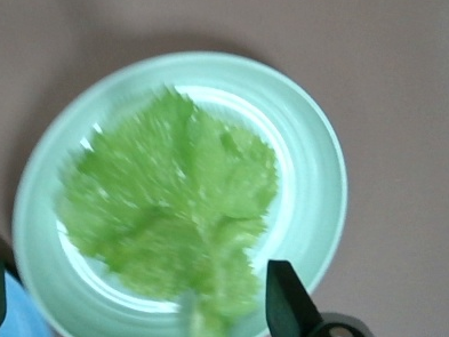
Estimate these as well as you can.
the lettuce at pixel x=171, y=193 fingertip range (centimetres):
9.7
